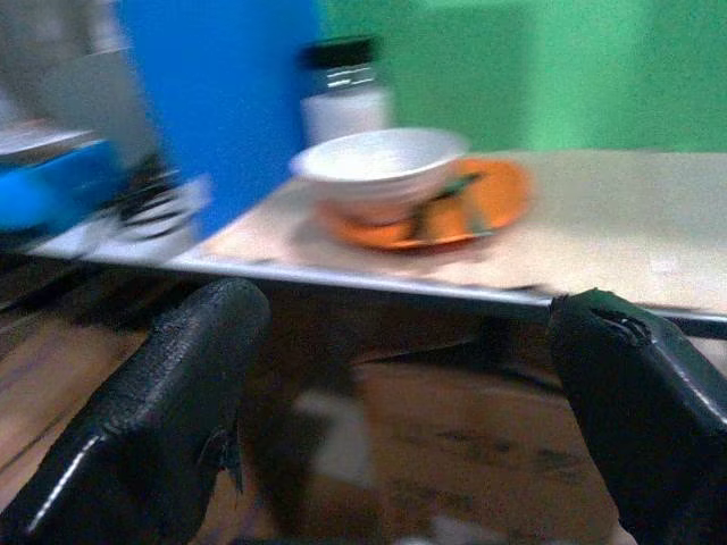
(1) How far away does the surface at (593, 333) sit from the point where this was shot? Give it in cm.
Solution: 8.1 centimetres.
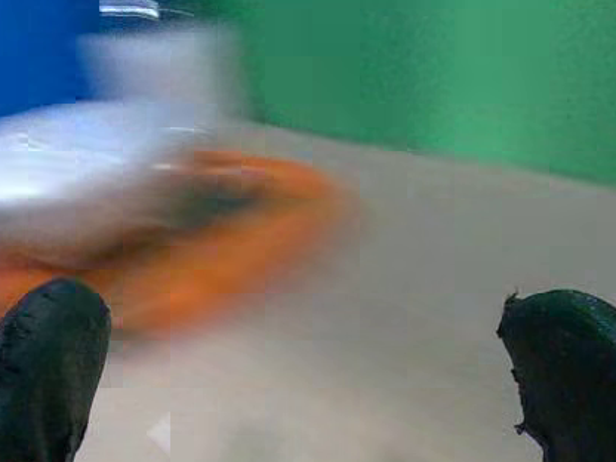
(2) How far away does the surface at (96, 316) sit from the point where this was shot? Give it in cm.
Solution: 9.0 centimetres.
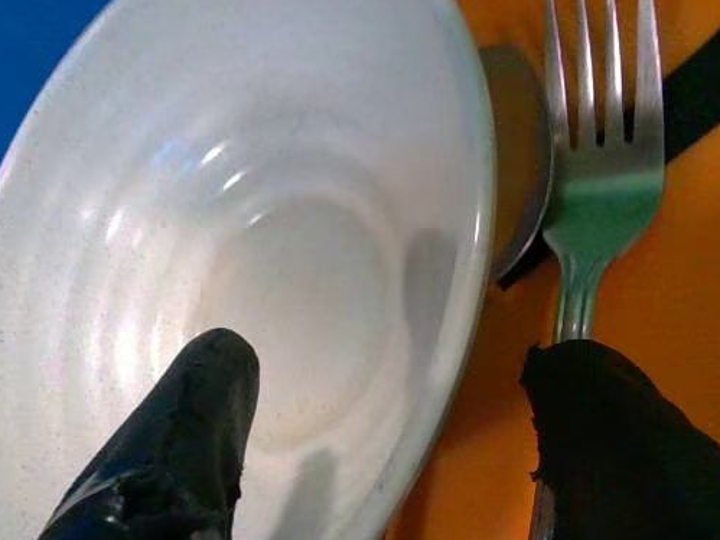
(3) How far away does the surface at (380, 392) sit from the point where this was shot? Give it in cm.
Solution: 14.1 centimetres.
